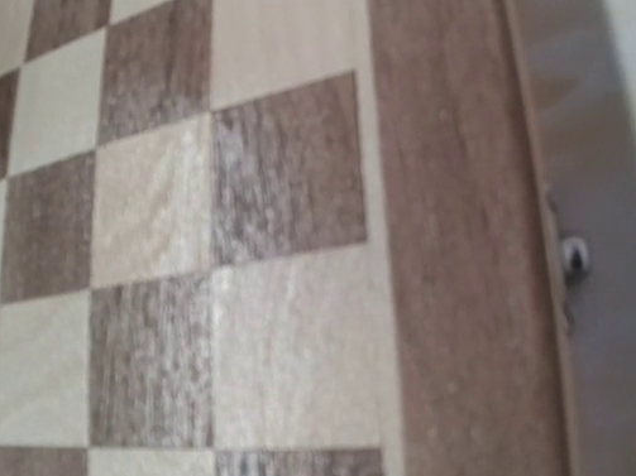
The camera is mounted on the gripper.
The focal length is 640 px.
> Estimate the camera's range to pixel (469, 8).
Roughly 10 centimetres.
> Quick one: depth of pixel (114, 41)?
About 13 centimetres from the camera.
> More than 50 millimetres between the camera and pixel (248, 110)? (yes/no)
Yes
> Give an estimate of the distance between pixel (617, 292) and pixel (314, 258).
It's about 5 centimetres.
